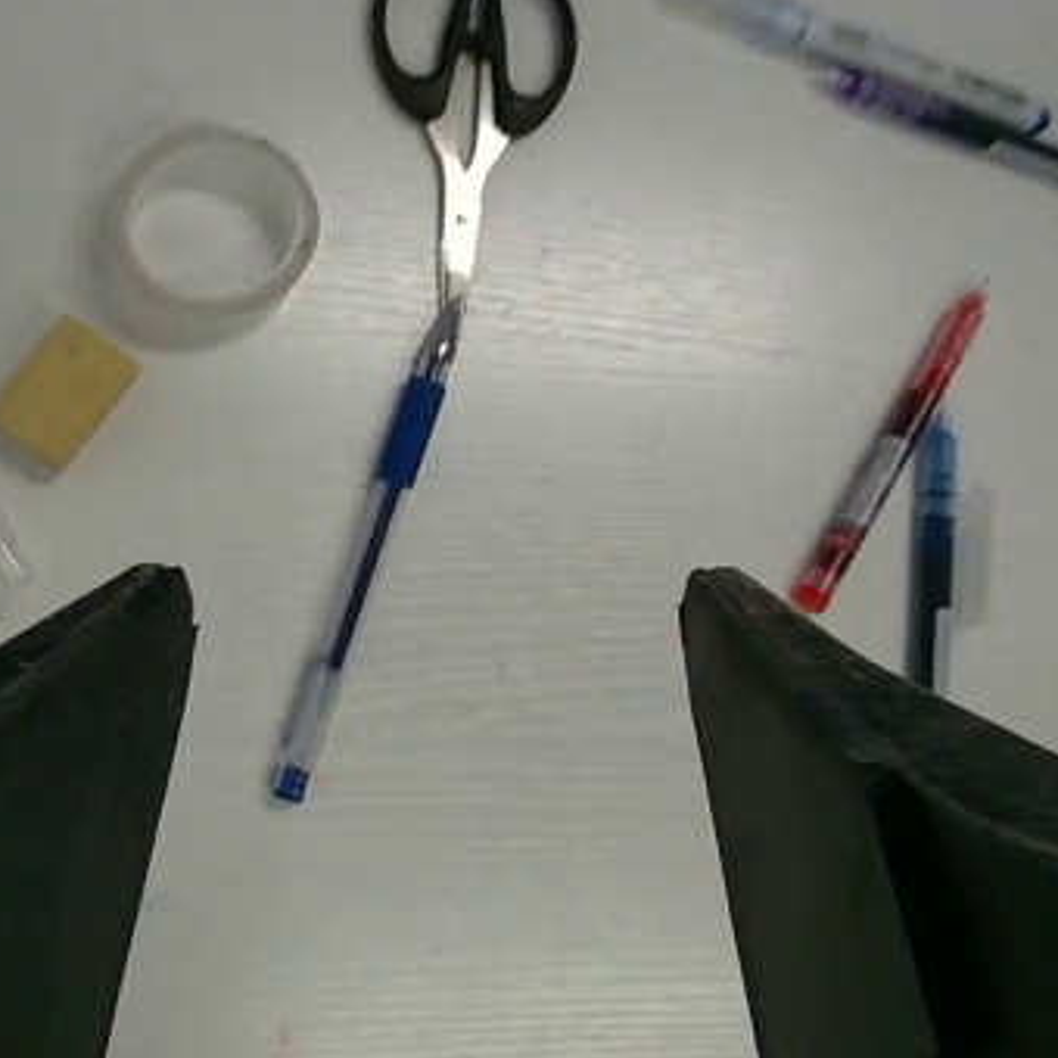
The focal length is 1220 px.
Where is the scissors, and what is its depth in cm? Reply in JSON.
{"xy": [511, 113], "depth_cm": 33.9}
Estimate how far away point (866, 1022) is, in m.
0.076
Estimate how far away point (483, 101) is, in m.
0.339
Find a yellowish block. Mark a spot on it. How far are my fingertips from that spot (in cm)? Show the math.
Where the fingertips would meet: at (427, 589), depth ~ 14.9 cm
Yellowish block: at (70, 384), depth ~ 29.1 cm
Ahead = object depth - fingertip depth = 29.1 - 14.9 = 14.2 cm
Right of the fingertips ~ -9.1 cm
Down from the fingertips ~ -3.3 cm
Straight-line distance = sqrt(ahead**2 + right**2 + down**2) = sqrt(14.2**2 + (-9.1)**2 + (-3.3)**2) = 17.2 cm
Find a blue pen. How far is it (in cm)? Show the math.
Pixel: (421, 399)
Edges: (281, 801), (455, 301)
Size in the image = sqrt((455 - 281)**2 + (801 - 301)**2) = 529 px
Physical size ~ 13.6 cm
Distance = focal length * physical size / size in the image = 1220 * 13.6 / 529 = 31.4 cm
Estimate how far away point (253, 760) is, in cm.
30.4
